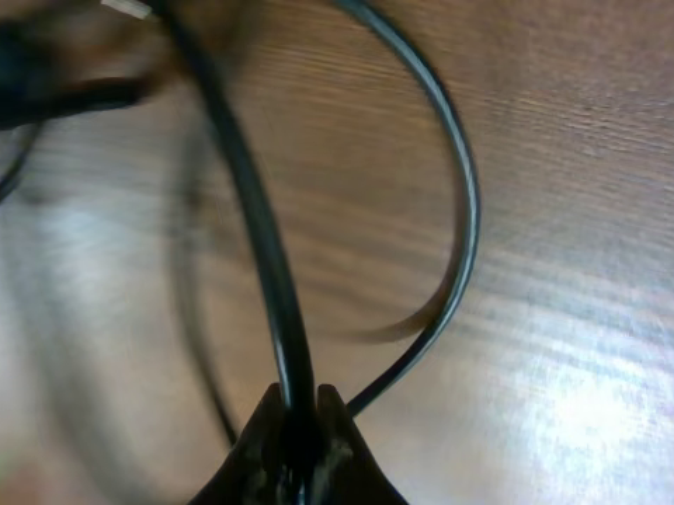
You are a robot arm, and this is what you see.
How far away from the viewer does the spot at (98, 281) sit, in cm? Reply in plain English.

Seen from the camera, the spot at (98, 281) lies at a depth of 19.7 cm.

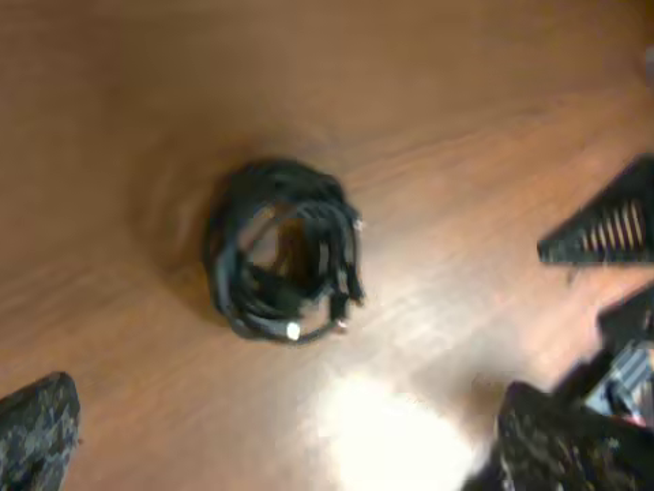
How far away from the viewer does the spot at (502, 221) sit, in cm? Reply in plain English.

Seen from the camera, the spot at (502, 221) lies at a depth of 50.6 cm.

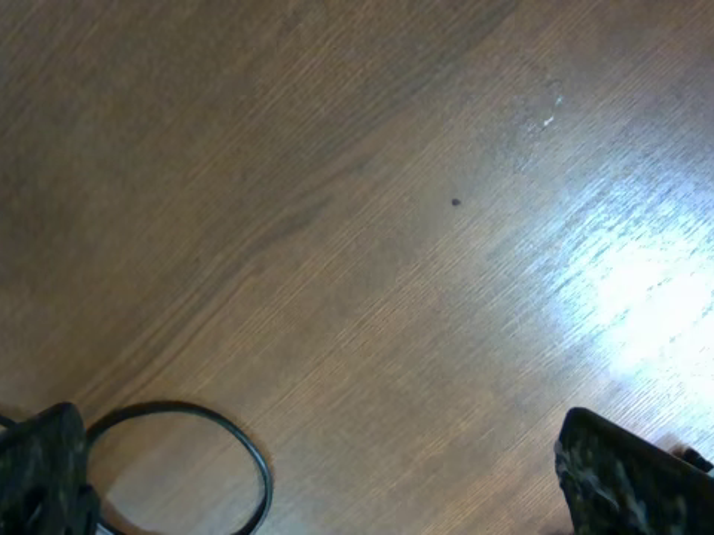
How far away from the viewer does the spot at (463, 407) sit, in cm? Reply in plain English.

Seen from the camera, the spot at (463, 407) lies at a depth of 34.9 cm.

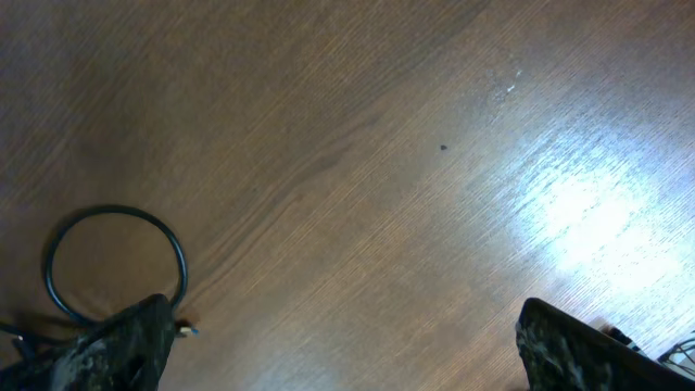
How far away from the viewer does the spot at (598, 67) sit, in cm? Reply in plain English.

Seen from the camera, the spot at (598, 67) lies at a depth of 29.6 cm.

